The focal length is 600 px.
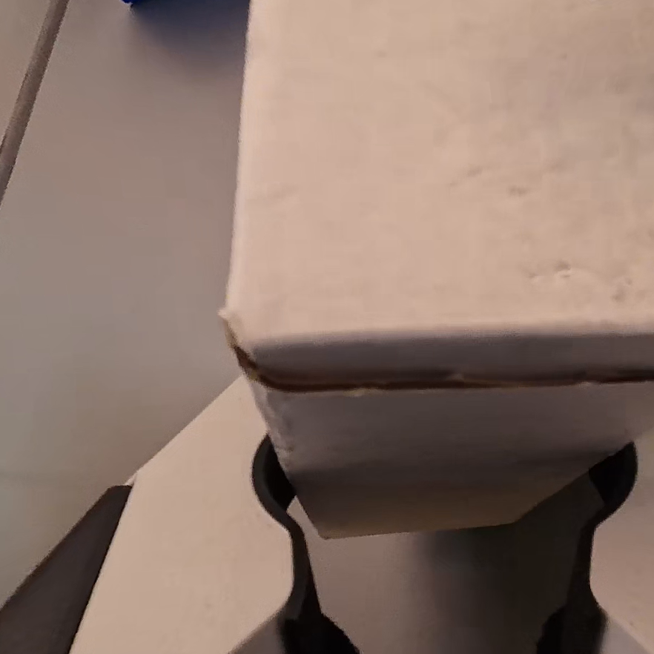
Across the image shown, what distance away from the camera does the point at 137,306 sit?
0.950 feet

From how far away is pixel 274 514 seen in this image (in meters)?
0.09

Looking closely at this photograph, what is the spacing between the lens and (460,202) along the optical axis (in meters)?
0.06

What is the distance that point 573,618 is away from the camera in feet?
0.22

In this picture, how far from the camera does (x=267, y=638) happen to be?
0.07 m

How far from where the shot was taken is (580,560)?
0.07 metres

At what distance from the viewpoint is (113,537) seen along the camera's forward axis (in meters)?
0.09

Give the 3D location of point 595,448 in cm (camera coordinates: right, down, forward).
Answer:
(3.9, 1.7, 7.9)

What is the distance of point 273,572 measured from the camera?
0.08m

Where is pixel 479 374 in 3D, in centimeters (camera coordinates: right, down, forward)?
(1.6, 0.5, 5.8)

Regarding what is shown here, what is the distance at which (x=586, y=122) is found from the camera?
0.06 metres

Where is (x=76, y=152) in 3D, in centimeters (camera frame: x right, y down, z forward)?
(-12.9, -9.3, 38.3)

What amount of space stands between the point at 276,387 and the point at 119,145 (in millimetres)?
325

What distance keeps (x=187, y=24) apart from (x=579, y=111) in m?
0.34
